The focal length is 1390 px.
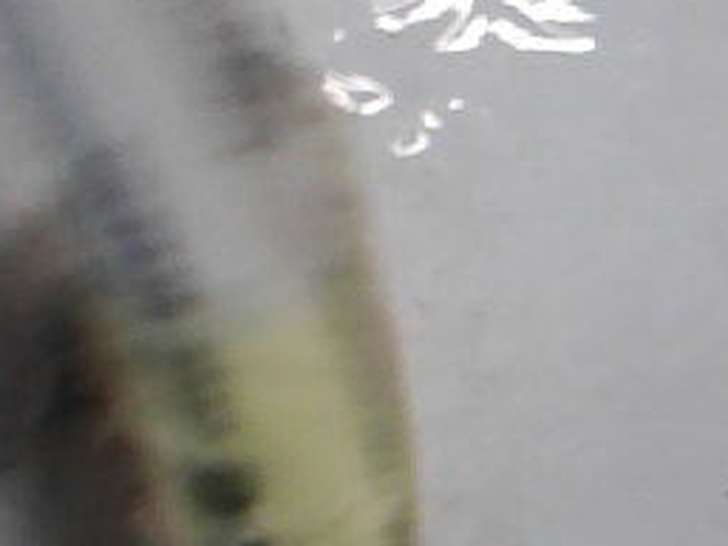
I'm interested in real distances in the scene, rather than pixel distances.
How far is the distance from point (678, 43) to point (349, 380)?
5.8cm

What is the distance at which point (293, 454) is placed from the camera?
0.335 feet

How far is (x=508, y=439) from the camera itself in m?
0.14

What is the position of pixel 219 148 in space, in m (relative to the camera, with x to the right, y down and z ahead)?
(-0.011, -0.009, 0.107)

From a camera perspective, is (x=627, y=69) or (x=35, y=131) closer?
(x=35, y=131)

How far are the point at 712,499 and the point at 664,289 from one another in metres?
0.03

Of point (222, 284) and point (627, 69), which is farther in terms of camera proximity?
point (627, 69)

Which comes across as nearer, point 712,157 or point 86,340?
point 86,340

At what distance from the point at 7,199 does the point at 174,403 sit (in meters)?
0.02

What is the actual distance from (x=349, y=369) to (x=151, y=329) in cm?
1.6

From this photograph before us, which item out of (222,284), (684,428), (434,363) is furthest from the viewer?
(684,428)

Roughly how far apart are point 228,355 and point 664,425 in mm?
67

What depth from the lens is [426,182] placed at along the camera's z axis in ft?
0.42

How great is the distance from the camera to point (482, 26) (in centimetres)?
12.9

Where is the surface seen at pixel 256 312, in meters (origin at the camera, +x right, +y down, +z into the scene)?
(-0.008, 0.003, 0.102)

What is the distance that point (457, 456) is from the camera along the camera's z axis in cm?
13.6

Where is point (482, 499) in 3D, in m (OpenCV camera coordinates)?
(0.012, 0.023, 0.139)

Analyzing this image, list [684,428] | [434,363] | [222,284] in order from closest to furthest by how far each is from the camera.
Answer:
[222,284], [434,363], [684,428]

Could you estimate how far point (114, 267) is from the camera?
105 millimetres

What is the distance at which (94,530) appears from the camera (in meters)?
0.12

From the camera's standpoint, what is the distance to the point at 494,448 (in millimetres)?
138

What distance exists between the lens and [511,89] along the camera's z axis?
0.13 meters

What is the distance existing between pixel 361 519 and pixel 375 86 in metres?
0.04
